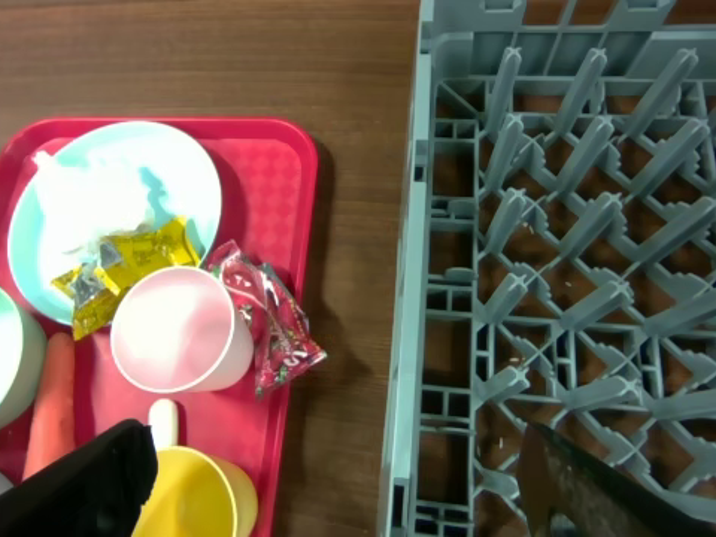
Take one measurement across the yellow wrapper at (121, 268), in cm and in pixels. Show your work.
Actual span ~ 10.1 cm
Opposite edges: (73, 301), (187, 225)
Apparent span = sqrt((187 - 73)**2 + (301 - 225)**2) = 137 px
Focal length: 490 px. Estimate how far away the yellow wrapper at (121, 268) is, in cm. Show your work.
Distance = focal length * actual span / apparent span = 490 * 10.1 / 137 = 36.1 cm
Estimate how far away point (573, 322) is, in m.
0.313
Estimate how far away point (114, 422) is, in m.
0.354
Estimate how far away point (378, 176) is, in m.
0.401
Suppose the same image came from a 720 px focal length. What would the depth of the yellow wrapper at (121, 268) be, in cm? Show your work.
Distance = focal length * actual span / apparent span = 720 * 10.1 / 137 = 53.1 cm
